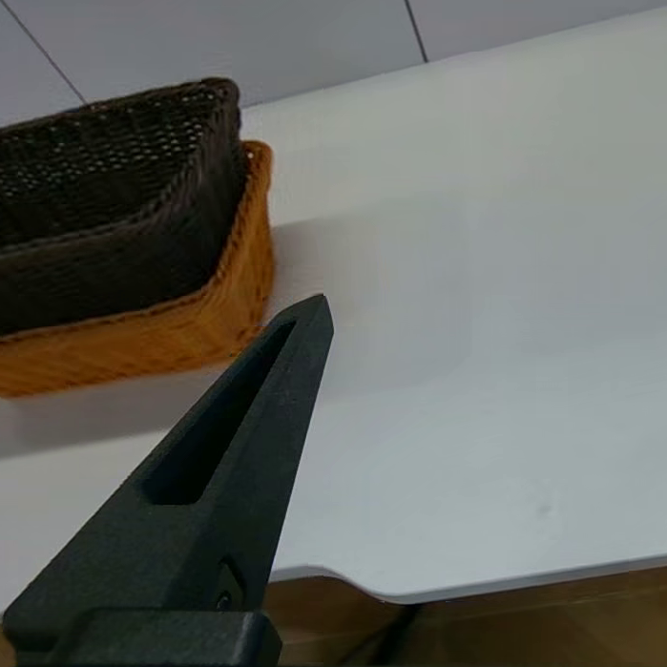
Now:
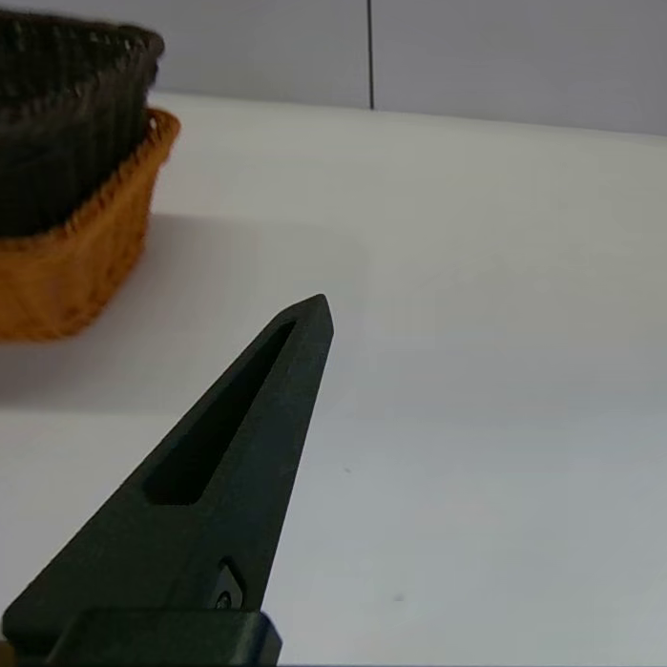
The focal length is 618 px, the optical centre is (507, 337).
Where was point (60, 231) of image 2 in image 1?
[215, 278]
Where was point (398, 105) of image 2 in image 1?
[450, 51]
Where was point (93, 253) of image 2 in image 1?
[242, 286]
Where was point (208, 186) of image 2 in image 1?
[307, 189]
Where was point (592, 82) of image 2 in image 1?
out of view
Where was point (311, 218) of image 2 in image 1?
[399, 194]
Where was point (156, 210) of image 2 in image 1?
[275, 225]
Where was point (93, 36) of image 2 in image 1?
[184, 99]
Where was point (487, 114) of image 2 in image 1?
[534, 32]
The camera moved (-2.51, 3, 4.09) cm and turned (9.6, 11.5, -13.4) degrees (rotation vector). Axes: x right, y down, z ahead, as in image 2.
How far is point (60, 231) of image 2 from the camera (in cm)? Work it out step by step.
Same point in image 1: (215, 278)
Lens distortion: small
With the camera's turn undone = (215, 278) rotated by (-9.6, -11.5, 13.4) degrees = (64, 291)
Shift in y = 291 - 231 = 60 px
Pixels from centre = 291 - 337 = -46 px
Depth = (focal length * move down - pixels from centre * move ahead) / shift = (618 * 3 - (-46) * 4.09) / 60 = (1854 - (-188.14)) / 60 = 2042.14 / 60 = 34.0 cm
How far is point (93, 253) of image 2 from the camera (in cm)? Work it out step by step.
Same point in image 1: (242, 286)
Lens distortion: small
With the camera's turn undone = (242, 286) rotated by (-9.6, -11.5, 13.4) degrees = (93, 307)
Shift in y = 307 - 253 = 54 px
Pixels from centre = 307 - 337 = -30 px
Depth = (focal length * move down - pixels from centre * move ahead) / shift = (618 * 3 - (-30) * 4.09) / 54 = (1854 - (-122.7)) / 54 = 1976.7 / 54 = 36.6 cm
